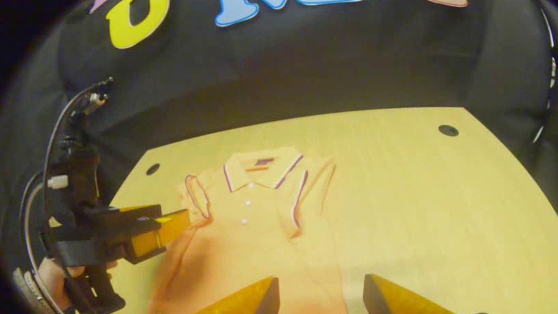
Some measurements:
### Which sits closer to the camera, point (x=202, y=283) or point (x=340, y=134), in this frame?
point (x=202, y=283)

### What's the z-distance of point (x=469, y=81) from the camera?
about 42.7 centimeters

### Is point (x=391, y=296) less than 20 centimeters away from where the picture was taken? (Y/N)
Y

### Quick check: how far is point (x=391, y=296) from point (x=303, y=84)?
about 57.1 centimeters

